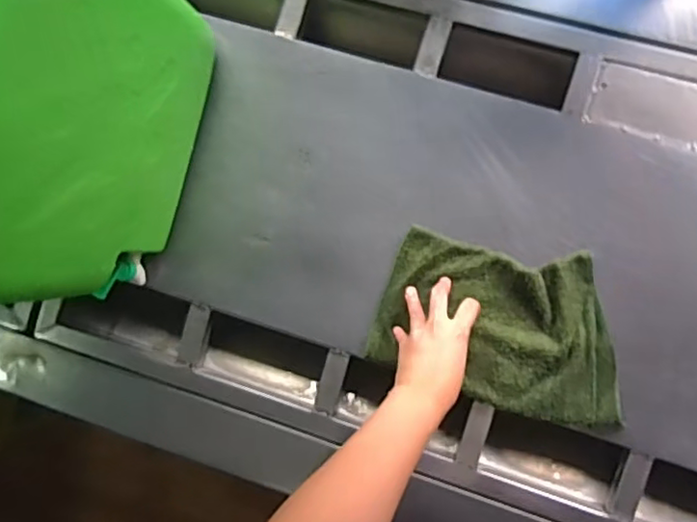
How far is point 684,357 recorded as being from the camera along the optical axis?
2.252 ft

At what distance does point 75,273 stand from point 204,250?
0.184 metres

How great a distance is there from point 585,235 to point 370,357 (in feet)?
0.897

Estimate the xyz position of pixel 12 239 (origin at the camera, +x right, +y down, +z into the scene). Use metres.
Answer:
(-0.259, -0.017, 0.500)

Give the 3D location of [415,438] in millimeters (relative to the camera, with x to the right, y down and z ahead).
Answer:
(58, 152, 548)

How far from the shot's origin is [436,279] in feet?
2.327

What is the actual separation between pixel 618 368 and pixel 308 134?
43.3 cm

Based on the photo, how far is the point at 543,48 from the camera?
0.701 metres

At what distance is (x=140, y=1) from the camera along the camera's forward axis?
556mm

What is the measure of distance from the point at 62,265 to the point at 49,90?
0.520 feet

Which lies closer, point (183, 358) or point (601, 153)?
point (601, 153)

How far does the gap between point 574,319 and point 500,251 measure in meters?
0.106

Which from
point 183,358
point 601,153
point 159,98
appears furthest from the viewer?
point 183,358

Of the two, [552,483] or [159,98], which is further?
[552,483]

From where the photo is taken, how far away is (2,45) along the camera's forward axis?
0.434 meters

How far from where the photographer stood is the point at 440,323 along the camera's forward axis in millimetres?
643

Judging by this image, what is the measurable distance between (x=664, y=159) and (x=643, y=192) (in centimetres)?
4.1

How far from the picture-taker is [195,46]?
0.684m

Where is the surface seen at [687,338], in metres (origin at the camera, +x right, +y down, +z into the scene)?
(0.370, 0.085, 0.686)

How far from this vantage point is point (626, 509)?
685 millimetres

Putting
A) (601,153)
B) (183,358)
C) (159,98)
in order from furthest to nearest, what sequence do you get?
1. (183,358)
2. (601,153)
3. (159,98)

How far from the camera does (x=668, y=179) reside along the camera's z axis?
66.9 cm

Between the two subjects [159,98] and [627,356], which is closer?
[159,98]
